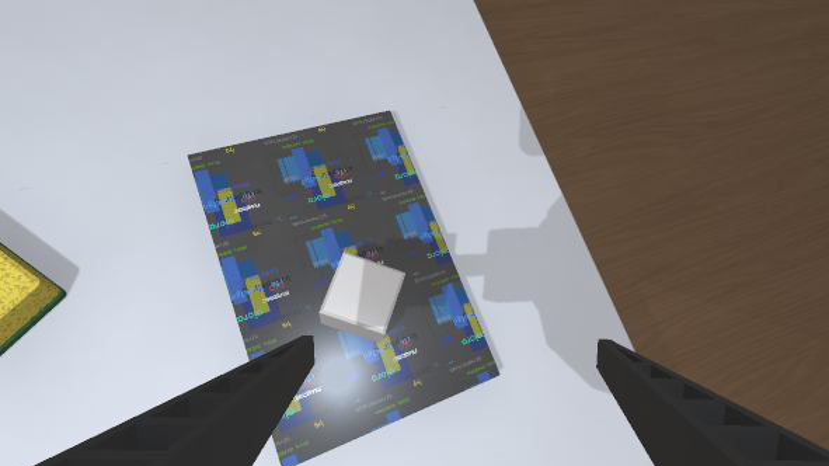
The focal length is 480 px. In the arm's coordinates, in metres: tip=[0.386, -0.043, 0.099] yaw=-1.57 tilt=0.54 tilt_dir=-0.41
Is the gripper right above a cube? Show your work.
Cube: pixel (361, 296)
Spot straight below the gripper: (403, 377)
Error right in the picture: about -0.027 m
Error up in the picture: about 0.036 m
Picture right, in the arm's axes = (cos(yaw), sin(yaw)) = (cos(-1.57), sin(-1.57)) = (0.001, -1.000)
Picture up, in the arm's axes = (-sin(yaw), cos(yaw)) = (1.000, 0.001)
Move = error right * picture right + error up * picture up = -0.027 * (0.001, -1.000) + 0.036 * (1.000, 0.001) = (0.036, 0.027) m
Goal = tip + move = (0.386, -0.043) + (0.036, 0.027) = (0.422, -0.016) m
Length of the move = sqrt(0.036^2 + 0.027^2) = 0.045 m
Lined up (within 0.02 m)? 0.045 >= 0.02, so no
